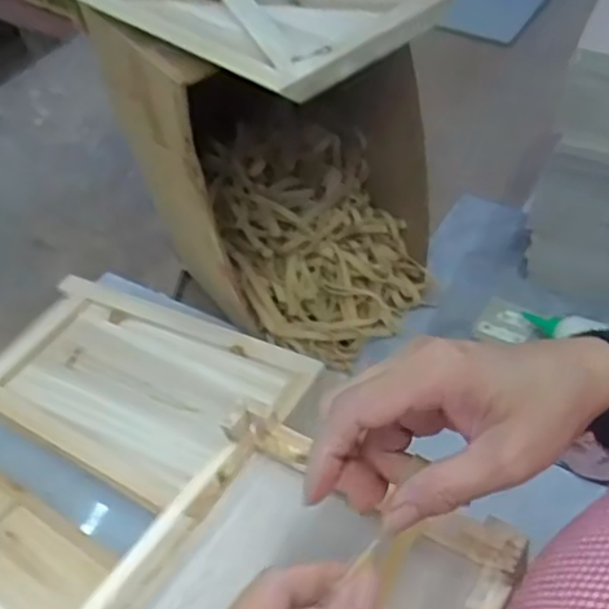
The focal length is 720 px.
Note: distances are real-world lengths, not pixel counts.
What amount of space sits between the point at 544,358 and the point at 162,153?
2.031 ft

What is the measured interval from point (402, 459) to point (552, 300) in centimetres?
73.8

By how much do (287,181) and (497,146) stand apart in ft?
1.922

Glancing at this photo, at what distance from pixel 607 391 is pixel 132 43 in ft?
2.059

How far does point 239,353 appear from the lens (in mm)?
902

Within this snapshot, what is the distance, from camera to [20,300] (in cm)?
119.6

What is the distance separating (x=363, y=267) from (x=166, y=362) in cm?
28.3

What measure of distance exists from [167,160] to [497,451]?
0.626m

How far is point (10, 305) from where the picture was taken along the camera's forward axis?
3.909 ft

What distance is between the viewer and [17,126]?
150.9 cm

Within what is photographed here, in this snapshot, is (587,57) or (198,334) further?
(198,334)

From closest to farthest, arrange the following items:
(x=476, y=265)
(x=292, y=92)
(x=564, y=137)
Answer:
1. (x=292, y=92)
2. (x=564, y=137)
3. (x=476, y=265)

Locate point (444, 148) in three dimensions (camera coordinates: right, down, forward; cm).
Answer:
(26.5, -29.1, 136.7)

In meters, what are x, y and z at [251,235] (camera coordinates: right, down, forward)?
(-0.061, -0.081, 0.921)

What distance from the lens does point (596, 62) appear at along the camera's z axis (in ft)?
2.375

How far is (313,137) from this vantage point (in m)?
0.988

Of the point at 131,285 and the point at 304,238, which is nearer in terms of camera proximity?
the point at 304,238

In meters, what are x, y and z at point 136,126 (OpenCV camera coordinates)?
(-0.186, -0.200, 0.891)

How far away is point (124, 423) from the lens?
85.9 centimetres

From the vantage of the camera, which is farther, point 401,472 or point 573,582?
point 401,472

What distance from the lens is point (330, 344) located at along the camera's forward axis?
95.2cm

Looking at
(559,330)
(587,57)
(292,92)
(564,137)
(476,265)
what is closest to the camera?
(292,92)

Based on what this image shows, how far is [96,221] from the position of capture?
4.161ft
